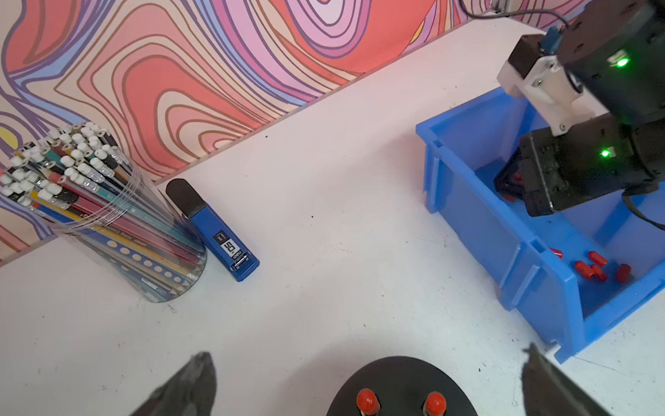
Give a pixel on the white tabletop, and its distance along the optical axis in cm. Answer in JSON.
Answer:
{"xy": [349, 228], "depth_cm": 42.9}

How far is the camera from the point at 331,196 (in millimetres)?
467

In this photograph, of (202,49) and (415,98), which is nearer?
(202,49)

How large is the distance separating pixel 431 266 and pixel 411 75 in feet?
1.262

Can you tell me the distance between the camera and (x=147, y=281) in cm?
38.1

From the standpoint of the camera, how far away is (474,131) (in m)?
0.384

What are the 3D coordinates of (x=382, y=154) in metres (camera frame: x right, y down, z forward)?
(0.080, -0.079, 0.498)

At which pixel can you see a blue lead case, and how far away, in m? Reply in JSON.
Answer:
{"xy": [214, 233], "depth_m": 0.406}

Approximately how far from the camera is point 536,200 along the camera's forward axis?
26.1 centimetres

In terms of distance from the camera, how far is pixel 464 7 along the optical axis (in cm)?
70.0

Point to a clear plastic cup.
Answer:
(159, 263)

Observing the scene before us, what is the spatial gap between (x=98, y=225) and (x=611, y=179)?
0.428 meters

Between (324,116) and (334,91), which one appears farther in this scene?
(334,91)

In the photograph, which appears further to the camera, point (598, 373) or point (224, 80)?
point (224, 80)

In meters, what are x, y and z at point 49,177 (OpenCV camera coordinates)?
(-0.220, -0.023, 0.277)

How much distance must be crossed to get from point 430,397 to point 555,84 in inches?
10.50

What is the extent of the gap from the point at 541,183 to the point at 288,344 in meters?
0.287

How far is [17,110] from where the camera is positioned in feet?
1.424

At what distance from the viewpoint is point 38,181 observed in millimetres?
282

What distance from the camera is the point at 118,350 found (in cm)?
39.1

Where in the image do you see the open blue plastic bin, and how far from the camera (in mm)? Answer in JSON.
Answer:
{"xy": [477, 212], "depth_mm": 319}
